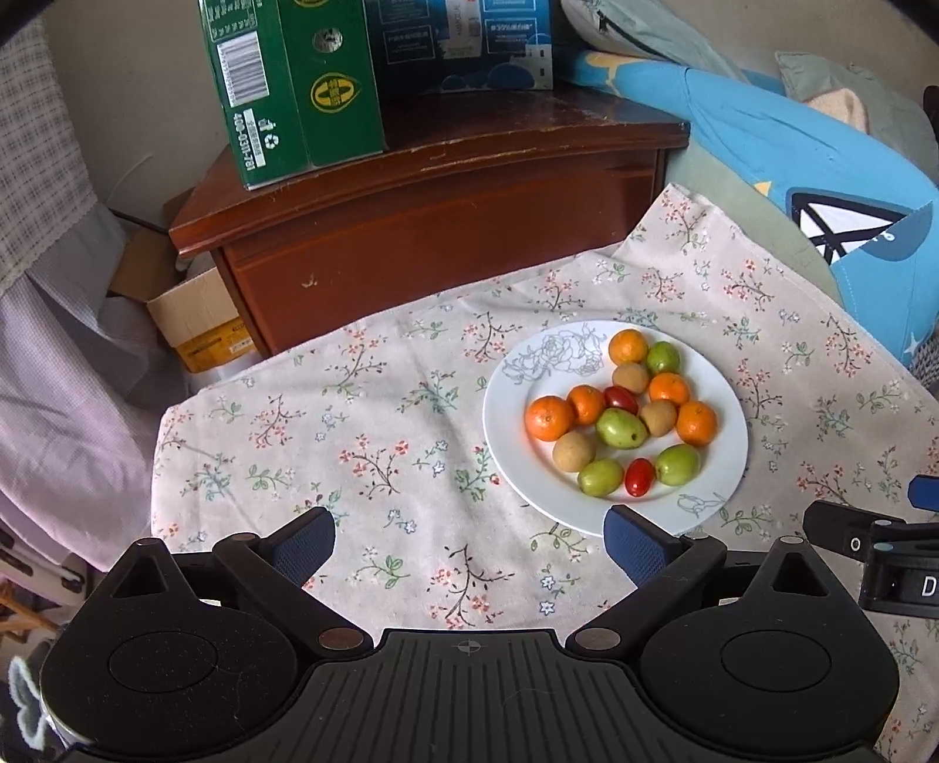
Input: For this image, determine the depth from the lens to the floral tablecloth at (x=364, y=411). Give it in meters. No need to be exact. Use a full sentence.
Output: Looking through the camera, the floral tablecloth at (x=364, y=411) is about 0.35 m away.
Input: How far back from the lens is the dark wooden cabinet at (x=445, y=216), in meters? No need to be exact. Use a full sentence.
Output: Relative to the camera, the dark wooden cabinet at (x=445, y=216) sits at a depth of 0.37 m.
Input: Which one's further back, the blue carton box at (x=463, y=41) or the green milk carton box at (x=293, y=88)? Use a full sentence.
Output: Depth comparison of the blue carton box at (x=463, y=41) and the green milk carton box at (x=293, y=88): the farther is the blue carton box.
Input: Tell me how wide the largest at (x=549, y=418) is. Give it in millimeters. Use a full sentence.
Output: To grasp the largest at (x=549, y=418), the gripper must open about 37 mm.
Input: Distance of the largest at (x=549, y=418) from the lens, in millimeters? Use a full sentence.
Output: From the viewpoint of this photo, the largest at (x=549, y=418) is 296 mm away.
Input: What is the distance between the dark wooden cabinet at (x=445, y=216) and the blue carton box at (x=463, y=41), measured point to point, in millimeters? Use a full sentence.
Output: The Euclidean distance from the dark wooden cabinet at (x=445, y=216) to the blue carton box at (x=463, y=41) measures 302 mm.
